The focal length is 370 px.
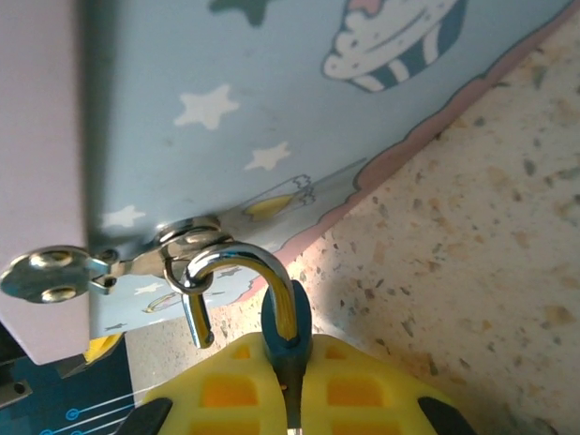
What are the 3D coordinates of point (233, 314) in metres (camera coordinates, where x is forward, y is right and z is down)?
(0.167, -0.026, 0.044)

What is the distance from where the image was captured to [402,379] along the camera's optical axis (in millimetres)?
69

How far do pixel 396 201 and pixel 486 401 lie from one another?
42mm

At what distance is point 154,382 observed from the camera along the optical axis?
0.392 meters

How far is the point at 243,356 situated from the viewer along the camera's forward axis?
0.263ft

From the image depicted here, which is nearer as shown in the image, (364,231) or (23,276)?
(23,276)

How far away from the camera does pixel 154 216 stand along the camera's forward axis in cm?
6.1

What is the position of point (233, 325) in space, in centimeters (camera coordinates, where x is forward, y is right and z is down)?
(16.9, -2.6, 5.0)

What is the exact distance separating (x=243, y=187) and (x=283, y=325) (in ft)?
0.102

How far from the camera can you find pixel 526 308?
0.059m

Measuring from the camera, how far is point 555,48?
0.170 feet

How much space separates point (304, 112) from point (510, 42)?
0.030m

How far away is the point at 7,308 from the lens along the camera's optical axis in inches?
2.73

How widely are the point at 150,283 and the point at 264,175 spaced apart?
0.044m

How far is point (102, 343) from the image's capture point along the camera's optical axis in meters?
0.196

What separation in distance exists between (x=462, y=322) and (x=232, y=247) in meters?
0.046

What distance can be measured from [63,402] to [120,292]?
2.175 feet

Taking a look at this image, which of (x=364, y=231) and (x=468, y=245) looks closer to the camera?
(x=468, y=245)

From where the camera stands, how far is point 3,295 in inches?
2.52

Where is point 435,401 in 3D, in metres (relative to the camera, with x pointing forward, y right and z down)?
(0.062, 0.025, 0.031)

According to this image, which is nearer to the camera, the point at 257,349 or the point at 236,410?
the point at 236,410
